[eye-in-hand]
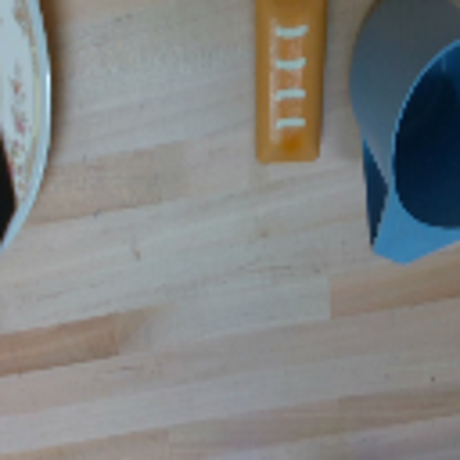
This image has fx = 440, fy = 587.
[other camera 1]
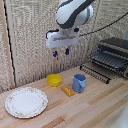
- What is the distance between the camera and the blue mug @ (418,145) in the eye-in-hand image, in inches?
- 12.0 in
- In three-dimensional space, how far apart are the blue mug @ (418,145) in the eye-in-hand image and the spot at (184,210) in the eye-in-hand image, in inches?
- 6.7 in
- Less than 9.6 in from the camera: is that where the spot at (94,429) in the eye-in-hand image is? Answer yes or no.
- no
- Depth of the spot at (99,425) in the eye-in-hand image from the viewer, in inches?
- 16.3 in
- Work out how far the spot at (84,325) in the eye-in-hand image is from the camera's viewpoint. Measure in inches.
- 14.8 in
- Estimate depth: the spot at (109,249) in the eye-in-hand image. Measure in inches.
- 13.8 in
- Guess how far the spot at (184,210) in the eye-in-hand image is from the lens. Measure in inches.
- 13.4 in
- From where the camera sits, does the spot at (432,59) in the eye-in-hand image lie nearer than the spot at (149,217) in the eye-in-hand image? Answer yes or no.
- yes
